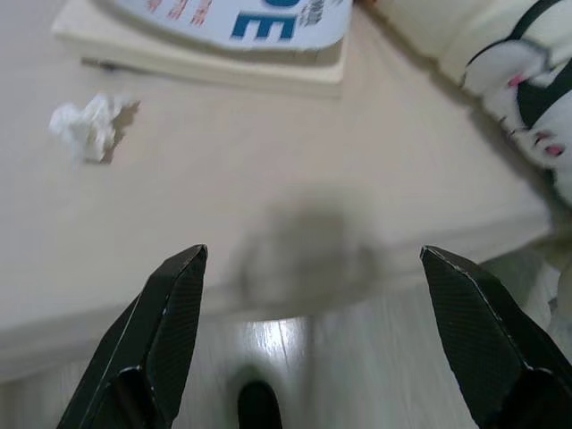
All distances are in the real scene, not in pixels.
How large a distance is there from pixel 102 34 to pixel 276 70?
124 mm

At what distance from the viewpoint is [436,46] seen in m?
0.231

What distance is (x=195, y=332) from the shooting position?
9.6 centimetres

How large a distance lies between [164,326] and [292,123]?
0.210m

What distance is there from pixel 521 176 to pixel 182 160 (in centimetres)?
24.0

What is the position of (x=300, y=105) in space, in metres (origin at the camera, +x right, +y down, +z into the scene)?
(0.012, -0.076, 0.267)

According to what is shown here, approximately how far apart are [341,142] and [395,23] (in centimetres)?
8.9

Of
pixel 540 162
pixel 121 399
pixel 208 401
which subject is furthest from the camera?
pixel 208 401

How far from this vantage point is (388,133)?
263mm

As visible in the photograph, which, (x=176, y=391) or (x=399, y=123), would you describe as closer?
(x=176, y=391)

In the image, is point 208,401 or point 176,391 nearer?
point 176,391

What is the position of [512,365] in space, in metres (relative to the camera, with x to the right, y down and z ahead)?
(0.043, 0.030, 0.068)

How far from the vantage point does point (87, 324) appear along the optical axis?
0.779 ft

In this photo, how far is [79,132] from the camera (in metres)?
0.252

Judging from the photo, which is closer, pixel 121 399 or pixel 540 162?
pixel 121 399

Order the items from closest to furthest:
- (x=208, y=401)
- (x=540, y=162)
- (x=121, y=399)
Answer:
(x=121, y=399) → (x=540, y=162) → (x=208, y=401)

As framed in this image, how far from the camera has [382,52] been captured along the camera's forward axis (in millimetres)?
277

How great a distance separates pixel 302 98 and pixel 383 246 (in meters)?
0.122

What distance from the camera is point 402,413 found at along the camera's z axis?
65.5cm

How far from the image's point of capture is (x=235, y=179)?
0.254 meters

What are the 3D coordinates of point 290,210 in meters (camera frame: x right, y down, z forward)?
(0.003, 0.001, 0.251)

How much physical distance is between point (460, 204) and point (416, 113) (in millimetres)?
74

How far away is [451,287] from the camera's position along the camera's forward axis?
3.65 inches
